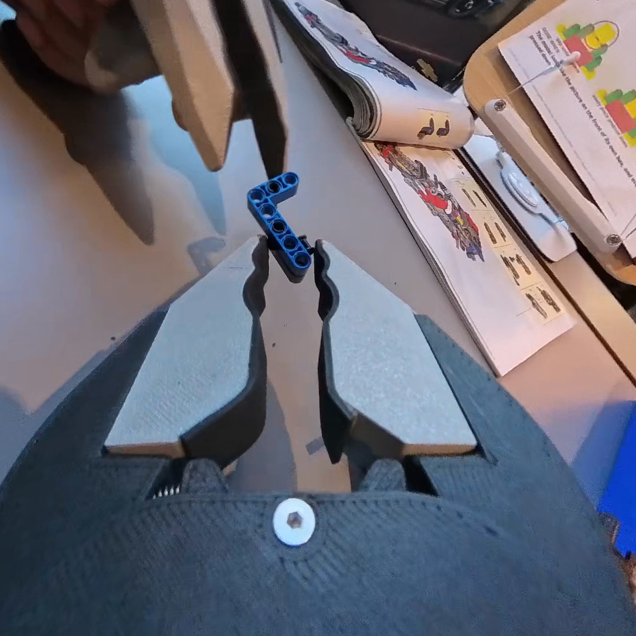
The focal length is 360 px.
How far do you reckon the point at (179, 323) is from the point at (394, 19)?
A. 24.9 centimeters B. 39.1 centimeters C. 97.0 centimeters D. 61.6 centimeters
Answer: D. 61.6 centimeters
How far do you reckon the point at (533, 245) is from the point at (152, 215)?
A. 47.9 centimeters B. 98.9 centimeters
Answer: A. 47.9 centimeters
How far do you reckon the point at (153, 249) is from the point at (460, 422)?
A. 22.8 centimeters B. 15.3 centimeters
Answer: B. 15.3 centimeters
